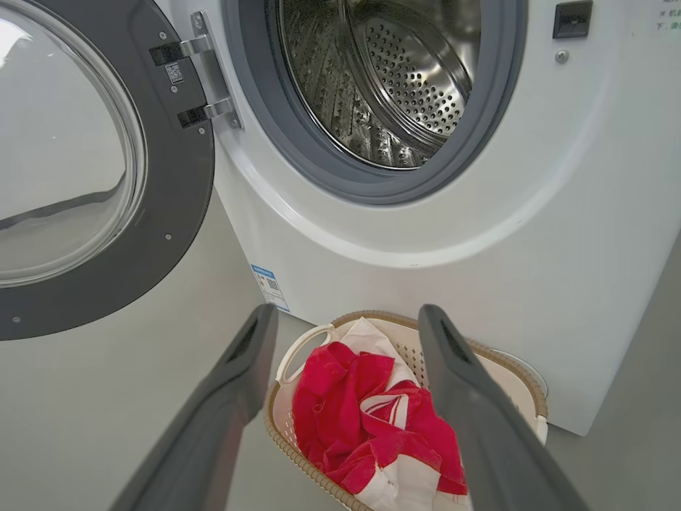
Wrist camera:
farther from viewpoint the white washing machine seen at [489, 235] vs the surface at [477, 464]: The white washing machine seen at [489, 235]
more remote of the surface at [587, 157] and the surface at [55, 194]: The surface at [55, 194]
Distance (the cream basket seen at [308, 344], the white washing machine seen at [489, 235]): 10.9 inches
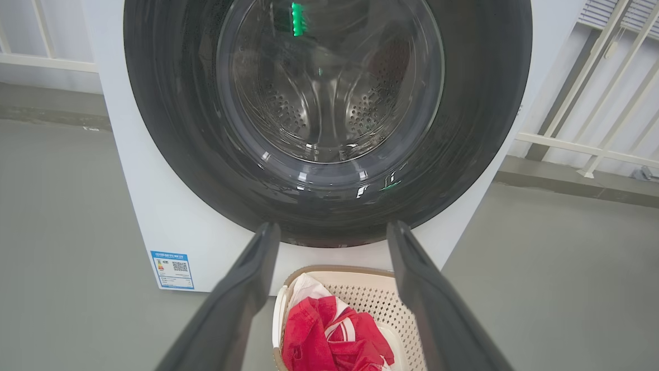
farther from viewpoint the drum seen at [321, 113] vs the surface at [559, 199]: The surface at [559, 199]
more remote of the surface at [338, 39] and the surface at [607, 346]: The surface at [607, 346]
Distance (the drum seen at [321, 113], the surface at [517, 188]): 56.2 inches
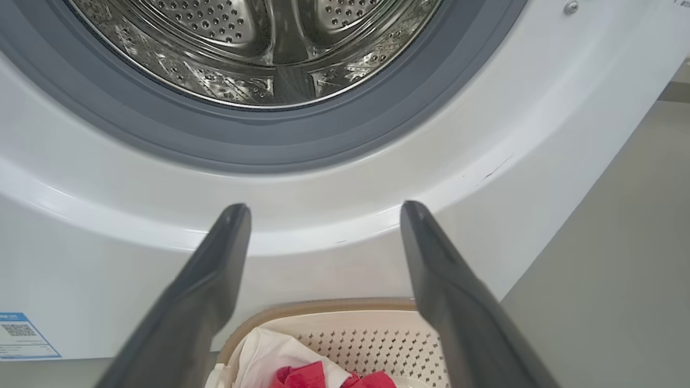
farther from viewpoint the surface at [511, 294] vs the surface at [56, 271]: The surface at [511, 294]
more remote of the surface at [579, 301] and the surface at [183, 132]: The surface at [579, 301]
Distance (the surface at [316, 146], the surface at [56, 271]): 10.0 inches
